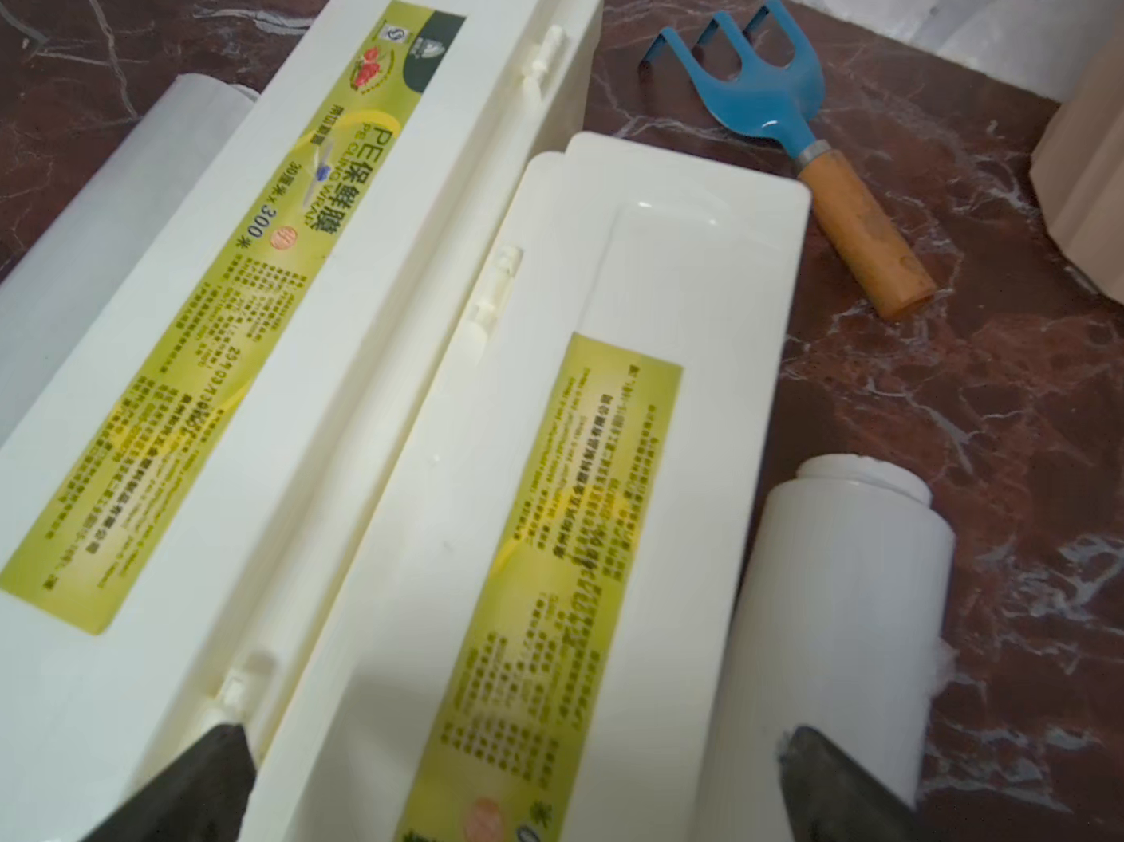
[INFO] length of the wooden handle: 8.1 centimetres
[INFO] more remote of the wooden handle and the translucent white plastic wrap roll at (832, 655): the wooden handle
